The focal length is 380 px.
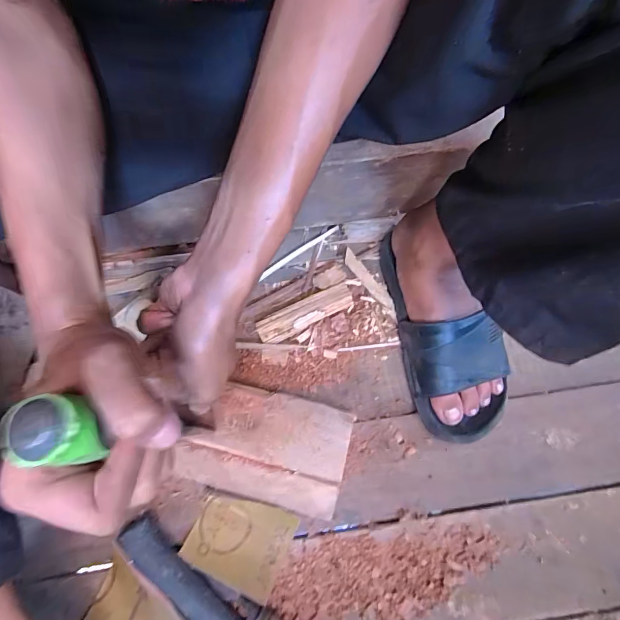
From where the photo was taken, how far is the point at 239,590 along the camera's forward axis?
1.228ft

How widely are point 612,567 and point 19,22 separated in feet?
2.25

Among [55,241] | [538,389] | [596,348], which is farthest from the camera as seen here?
[538,389]

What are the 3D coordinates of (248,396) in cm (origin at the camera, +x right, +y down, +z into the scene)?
(-6.6, 9.3, 40.4)

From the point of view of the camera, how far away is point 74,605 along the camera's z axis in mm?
375

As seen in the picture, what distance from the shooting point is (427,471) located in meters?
0.42

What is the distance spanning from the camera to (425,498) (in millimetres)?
415

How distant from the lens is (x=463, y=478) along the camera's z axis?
0.42 meters

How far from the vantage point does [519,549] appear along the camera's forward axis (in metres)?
0.39

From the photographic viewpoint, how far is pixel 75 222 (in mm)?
245

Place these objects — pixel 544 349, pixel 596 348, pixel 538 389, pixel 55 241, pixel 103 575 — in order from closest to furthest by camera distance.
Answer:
pixel 55 241 < pixel 596 348 < pixel 544 349 < pixel 103 575 < pixel 538 389

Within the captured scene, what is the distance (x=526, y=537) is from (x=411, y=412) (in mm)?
167

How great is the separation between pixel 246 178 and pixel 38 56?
16.4cm

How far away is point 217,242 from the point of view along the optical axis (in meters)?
0.26

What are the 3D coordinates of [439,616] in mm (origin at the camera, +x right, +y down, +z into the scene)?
(127, 302, 371)

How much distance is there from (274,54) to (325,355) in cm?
32.2

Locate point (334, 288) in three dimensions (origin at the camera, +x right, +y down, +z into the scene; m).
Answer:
(0.031, -0.028, 0.490)

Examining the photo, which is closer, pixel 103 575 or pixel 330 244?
pixel 103 575

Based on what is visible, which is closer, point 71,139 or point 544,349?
point 71,139

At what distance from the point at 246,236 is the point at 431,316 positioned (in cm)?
24.2

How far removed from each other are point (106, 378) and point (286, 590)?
33.6cm

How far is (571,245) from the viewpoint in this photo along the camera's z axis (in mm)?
219

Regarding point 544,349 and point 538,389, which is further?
point 538,389
